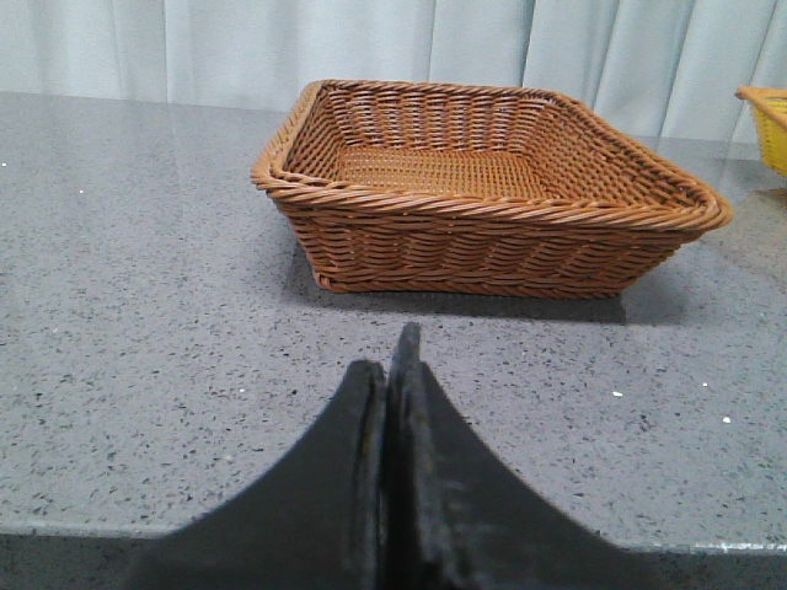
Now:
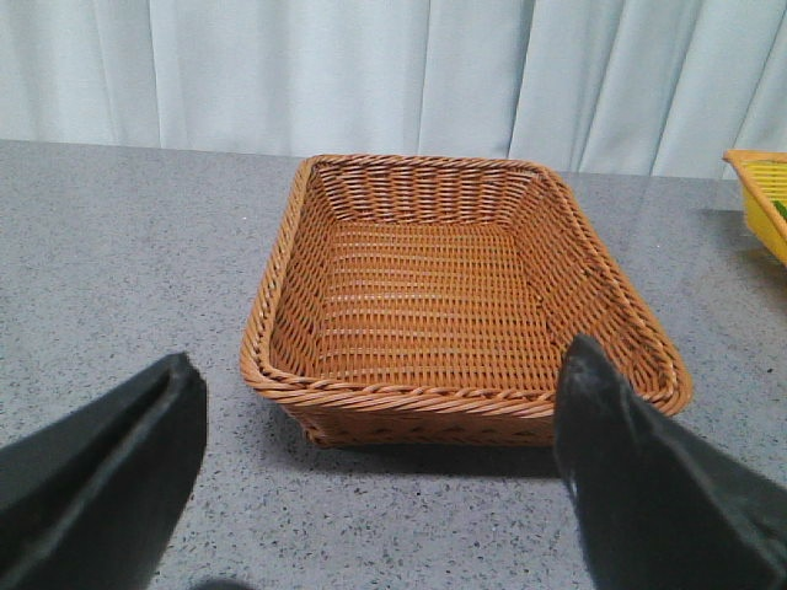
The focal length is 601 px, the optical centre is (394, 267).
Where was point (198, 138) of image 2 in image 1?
[206, 92]
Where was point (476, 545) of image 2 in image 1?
[505, 363]
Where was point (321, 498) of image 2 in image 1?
[336, 326]
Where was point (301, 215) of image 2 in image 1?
[312, 116]
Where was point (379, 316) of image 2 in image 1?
hidden
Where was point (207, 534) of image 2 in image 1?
[212, 346]
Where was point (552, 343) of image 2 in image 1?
hidden
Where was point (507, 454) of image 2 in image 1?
[533, 303]
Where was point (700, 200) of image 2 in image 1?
[712, 153]
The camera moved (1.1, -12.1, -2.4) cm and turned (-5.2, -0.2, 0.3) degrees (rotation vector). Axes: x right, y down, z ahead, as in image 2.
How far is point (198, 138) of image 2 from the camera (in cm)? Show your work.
Same point in image 1: (206, 92)
Lens distortion: small
Without the rotation = (206, 92) rotated by (5.2, 0.2, -0.3) degrees = (201, 32)
Disparity in y = 32 − 138 = -106 px
Pixels from centre = 32 − 267 = -235 px
Depth = (focal length × move down − pixels from centre × move ahead) ÷ disparity = (601 × (-12.1) − (-235) × (-2.4)) ÷ (-106) = (-7272.1 − 564) ÷ (-106) = -7836.1 ÷ (-106) = 73.9 cm
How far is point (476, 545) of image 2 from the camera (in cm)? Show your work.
Same point in image 1: (505, 363)
Lens distortion: small
Without the rotation = (505, 363) rotated by (5.2, 0.2, -0.3) degrees = (506, 307)
Disparity in y = 307 − 545 = -238 px
Pixels from centre = 307 − 267 = 40 px
Depth = (focal length × move down − pixels from centre × move ahead) ÷ disparity = (601 × (-12.1) − 40 × (-2.4)) ÷ (-238) = (-7272.1 − (-96)) ÷ (-238) = -7176.1 ÷ (-238) = 30.2 cm
